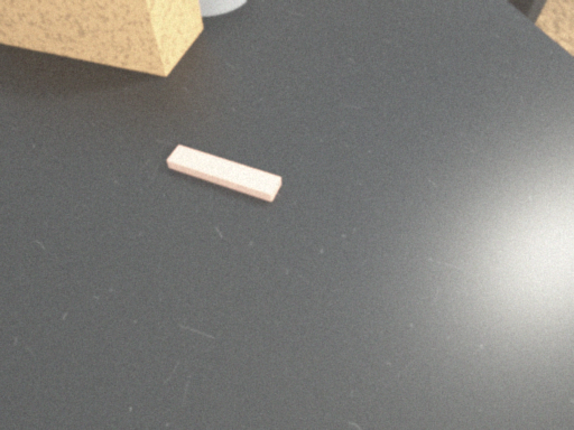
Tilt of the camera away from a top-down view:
36 deg
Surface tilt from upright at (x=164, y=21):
0 deg
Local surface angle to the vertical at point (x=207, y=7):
0 deg
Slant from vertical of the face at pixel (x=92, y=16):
0 deg
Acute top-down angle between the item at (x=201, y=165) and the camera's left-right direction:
22 deg
